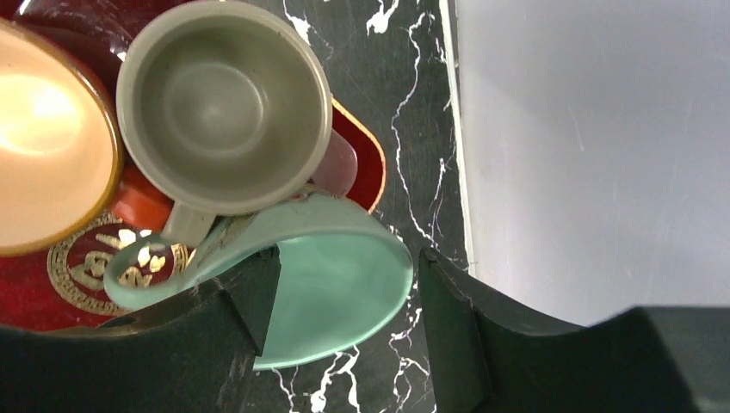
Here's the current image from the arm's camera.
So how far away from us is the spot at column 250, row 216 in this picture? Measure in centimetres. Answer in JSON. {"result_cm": 13}
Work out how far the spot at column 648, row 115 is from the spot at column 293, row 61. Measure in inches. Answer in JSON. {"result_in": 6}
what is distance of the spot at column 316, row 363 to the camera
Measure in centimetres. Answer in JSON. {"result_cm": 25}
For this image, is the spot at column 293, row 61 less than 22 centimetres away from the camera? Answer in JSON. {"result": true}
